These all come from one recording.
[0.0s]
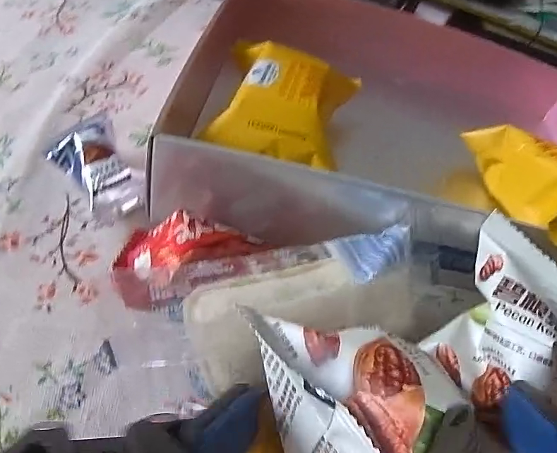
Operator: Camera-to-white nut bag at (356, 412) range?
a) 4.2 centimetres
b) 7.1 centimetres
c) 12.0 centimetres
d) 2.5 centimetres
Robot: c) 12.0 centimetres
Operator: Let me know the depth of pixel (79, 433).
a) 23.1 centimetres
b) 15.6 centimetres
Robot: b) 15.6 centimetres
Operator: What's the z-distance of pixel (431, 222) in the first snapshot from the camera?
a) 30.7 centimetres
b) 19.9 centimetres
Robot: b) 19.9 centimetres
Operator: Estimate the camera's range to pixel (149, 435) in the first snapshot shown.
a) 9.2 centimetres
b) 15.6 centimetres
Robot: a) 9.2 centimetres
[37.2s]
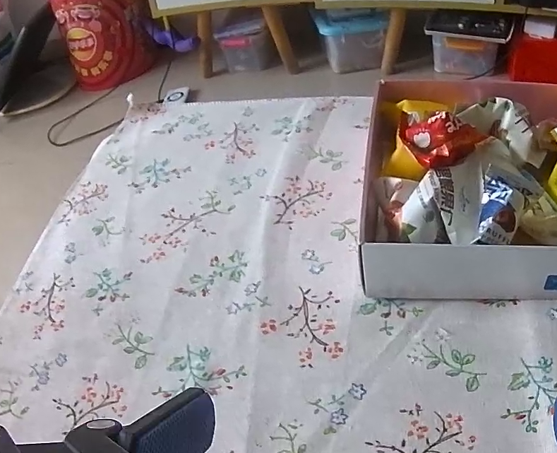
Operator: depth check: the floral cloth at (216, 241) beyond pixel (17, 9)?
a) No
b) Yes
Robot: a) No
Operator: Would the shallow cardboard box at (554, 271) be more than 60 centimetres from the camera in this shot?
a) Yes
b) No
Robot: b) No
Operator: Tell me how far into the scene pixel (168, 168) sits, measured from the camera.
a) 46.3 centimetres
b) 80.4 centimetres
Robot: a) 46.3 centimetres
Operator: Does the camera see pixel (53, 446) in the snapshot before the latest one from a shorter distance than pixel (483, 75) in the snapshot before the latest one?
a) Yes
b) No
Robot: a) Yes
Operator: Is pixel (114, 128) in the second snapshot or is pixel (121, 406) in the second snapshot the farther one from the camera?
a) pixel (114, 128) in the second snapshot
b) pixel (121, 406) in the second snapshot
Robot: a) pixel (114, 128) in the second snapshot
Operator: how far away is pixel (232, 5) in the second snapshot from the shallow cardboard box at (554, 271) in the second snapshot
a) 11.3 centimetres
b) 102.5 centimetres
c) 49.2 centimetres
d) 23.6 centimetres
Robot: b) 102.5 centimetres
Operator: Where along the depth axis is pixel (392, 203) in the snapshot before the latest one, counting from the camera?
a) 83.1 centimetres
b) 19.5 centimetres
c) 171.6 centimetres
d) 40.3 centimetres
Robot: b) 19.5 centimetres
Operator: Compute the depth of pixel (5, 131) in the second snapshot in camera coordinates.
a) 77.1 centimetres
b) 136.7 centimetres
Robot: b) 136.7 centimetres
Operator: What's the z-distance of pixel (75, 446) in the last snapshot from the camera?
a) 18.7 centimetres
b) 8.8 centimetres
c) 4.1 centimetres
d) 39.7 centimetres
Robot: b) 8.8 centimetres
